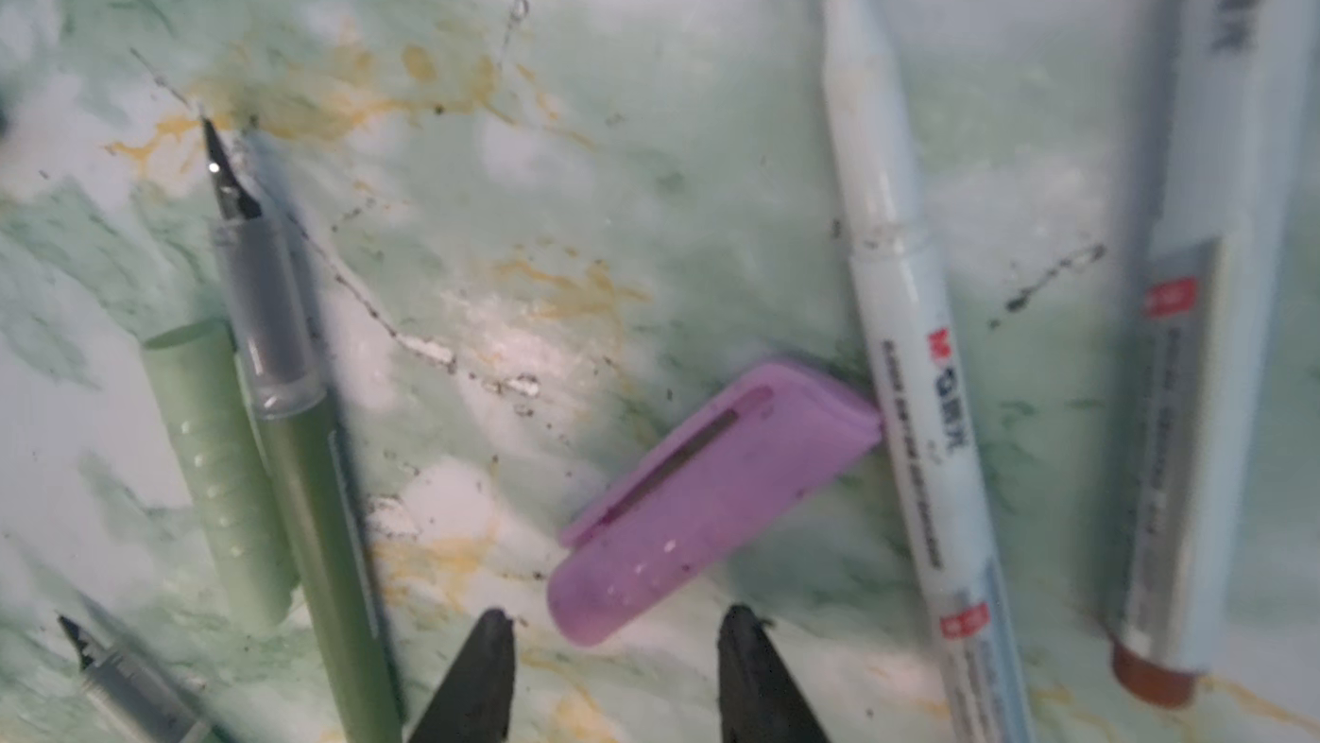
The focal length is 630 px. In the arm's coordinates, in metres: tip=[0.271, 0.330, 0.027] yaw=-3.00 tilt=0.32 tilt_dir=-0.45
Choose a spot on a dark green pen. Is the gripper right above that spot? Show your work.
Dark green pen: at (281, 365)
Going straight down, the gripper lands at: (611, 623)
Offset right in the image ≈ -0.058 m
Offset up in the image ≈ 0.033 m
Image right, in the arm's axes = (cos(yaw), sin(yaw)) = (cos(-3.00), sin(-3.00)) = (-0.990, -0.141)
Image up, in the arm's axes = (-sin(yaw), cos(yaw)) = (0.141, -0.990)
Move = offset right * image right + offset up * image up = -0.058 * (-0.990, -0.141) + 0.033 * (0.141, -0.990) = (0.062, -0.024) m
New position = tip + move = (0.271, 0.330) + (0.062, -0.024) = (0.333, 0.306) m
Distance to move = sqrt(0.062^2 + (-0.024)^2) = 0.066 m
Lined up (within 0.02 m)? 0.066 >= 0.02, so no
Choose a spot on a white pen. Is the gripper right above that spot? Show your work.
White pen: at (898, 270)
Going straight down, the gripper lands at: (611, 623)
Offset right in the image ≈ 0.034 m
Offset up in the image ≈ 0.056 m
Image right, in the arm's axes = (cos(yaw), sin(yaw)) = (cos(-3.00), sin(-3.00)) = (-0.990, -0.141)
Image up, in the arm's axes = (-sin(yaw), cos(yaw)) = (0.141, -0.990)
Move = offset right * image right + offset up * image up = 0.034 * (-0.990, -0.141) + 0.056 * (0.141, -0.990) = (-0.026, -0.060) m
New position = tip + move = (0.271, 0.330) + (-0.026, -0.060) = (0.245, 0.270) m
Distance to move = sqrt((-0.026)^2 + (-0.060)^2) = 0.065 m
Lined up (within 0.02 m)? 0.065 >= 0.02, so no
